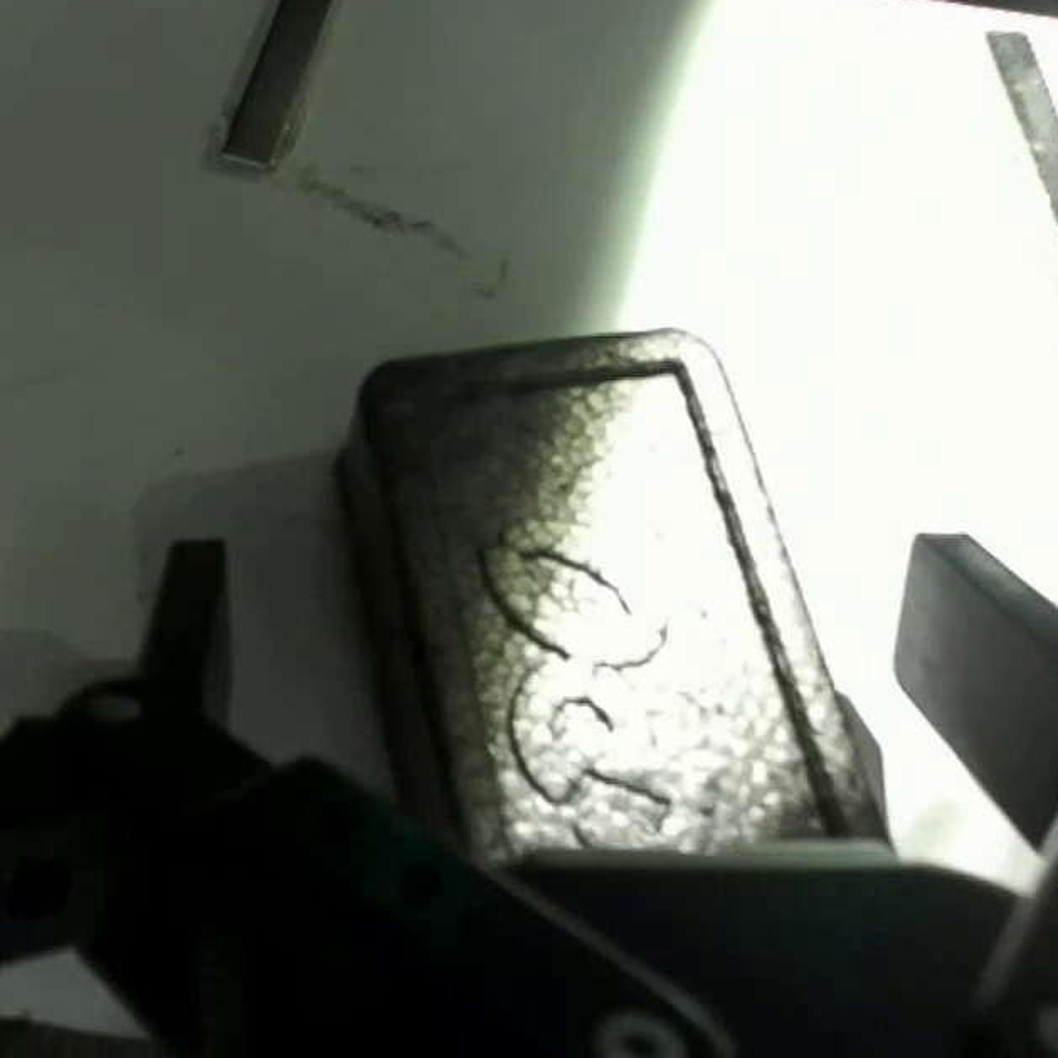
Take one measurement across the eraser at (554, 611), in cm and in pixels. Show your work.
True size ≈ 5.1 cm
Endpoints: (380, 649), (784, 563)
Apparent size = √((784 − 380)² + (649 − 563)²) = 413 px
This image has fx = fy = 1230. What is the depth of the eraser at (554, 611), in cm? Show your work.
Depth = focal length × true size / apparent size = 1230 × 5.1 / 413 = 15.2 cm
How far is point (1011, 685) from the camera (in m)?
0.134
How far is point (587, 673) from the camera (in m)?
0.144
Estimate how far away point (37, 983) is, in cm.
15.3
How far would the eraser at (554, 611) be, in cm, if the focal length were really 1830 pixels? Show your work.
Depth = focal length × true size / apparent size = 1830 × 5.1 / 413 = 22.6 cm
